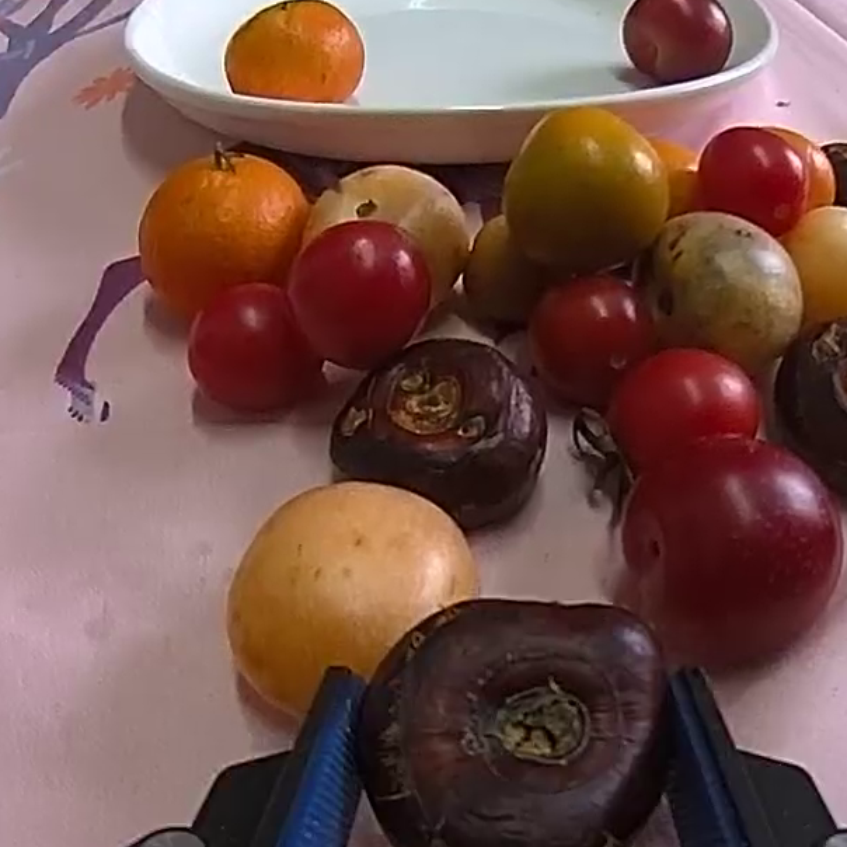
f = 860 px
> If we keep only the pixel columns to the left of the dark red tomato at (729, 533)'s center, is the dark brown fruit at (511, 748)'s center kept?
Yes
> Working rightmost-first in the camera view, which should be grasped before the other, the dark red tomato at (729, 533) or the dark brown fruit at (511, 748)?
The dark red tomato
